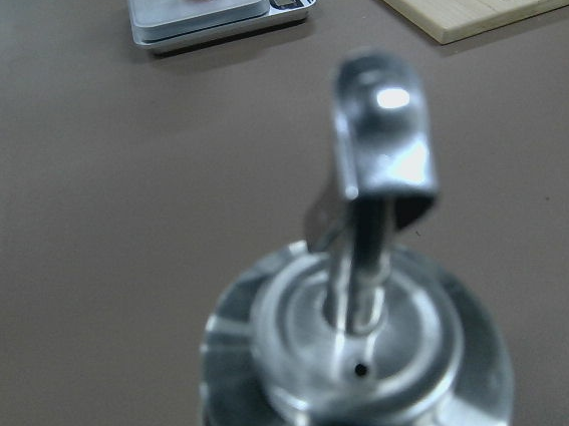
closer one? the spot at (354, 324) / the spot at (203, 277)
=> The spot at (354, 324).
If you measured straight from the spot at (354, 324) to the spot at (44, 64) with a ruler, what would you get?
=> Estimated: 52.8 cm.
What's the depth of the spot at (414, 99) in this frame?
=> Approximately 35.7 cm.
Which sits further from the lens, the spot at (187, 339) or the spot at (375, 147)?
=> Probably the spot at (187, 339).
